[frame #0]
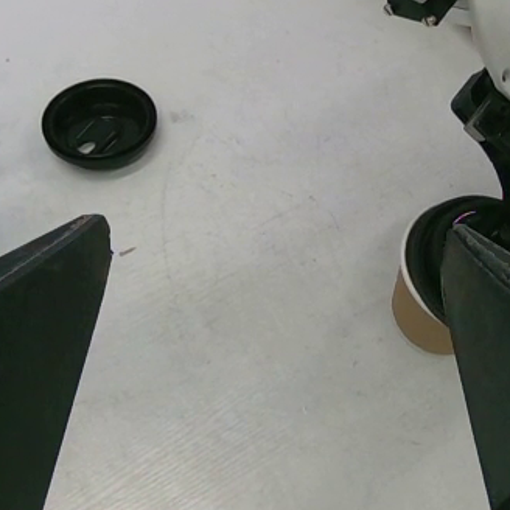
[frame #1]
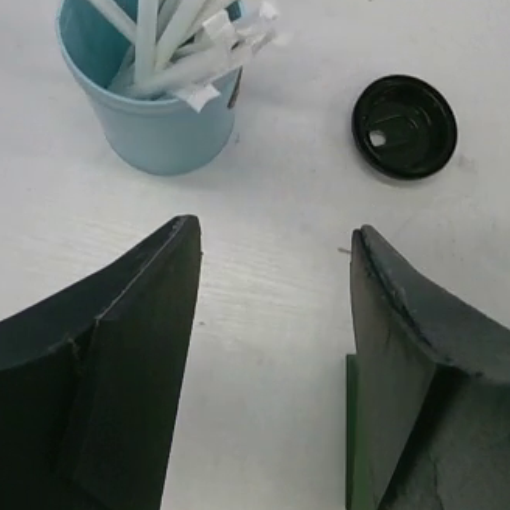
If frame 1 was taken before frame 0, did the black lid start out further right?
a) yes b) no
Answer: a
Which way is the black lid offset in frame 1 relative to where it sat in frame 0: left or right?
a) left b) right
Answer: b
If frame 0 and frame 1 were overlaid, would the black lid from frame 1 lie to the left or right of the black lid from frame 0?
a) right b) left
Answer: a
